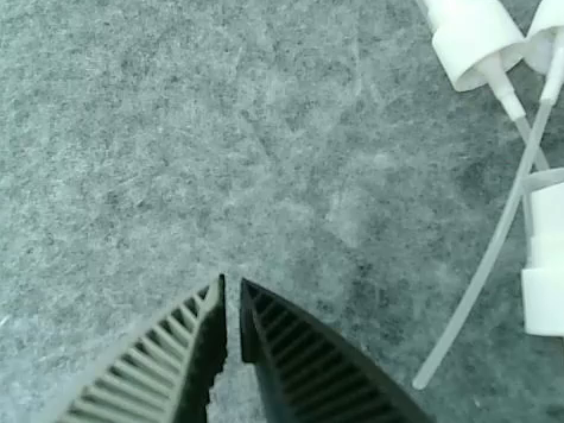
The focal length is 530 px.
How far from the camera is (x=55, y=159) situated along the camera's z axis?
0.18m

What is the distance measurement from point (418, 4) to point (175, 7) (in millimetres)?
87

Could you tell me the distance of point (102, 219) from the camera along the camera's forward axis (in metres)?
0.17

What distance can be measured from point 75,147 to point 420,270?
0.396 feet

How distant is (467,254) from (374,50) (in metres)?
0.07

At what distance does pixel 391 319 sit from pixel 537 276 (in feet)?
0.13

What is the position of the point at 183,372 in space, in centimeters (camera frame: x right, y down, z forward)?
(-1.7, 2.8, 9.4)

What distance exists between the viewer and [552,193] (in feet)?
0.47

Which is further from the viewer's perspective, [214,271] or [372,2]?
[372,2]

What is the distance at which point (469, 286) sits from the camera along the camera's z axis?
153 mm

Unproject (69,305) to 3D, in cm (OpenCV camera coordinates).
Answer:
(-6.6, 2.9, 16.6)

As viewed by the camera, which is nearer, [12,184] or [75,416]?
[75,416]

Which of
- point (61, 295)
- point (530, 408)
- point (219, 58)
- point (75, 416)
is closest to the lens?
point (75, 416)

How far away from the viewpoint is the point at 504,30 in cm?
15.4

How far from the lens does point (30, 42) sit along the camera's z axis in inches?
7.88

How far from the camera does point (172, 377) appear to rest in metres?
0.10

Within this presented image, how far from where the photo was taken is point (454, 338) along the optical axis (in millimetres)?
150

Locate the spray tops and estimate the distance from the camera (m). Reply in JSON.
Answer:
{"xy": [470, 24], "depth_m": 0.157}
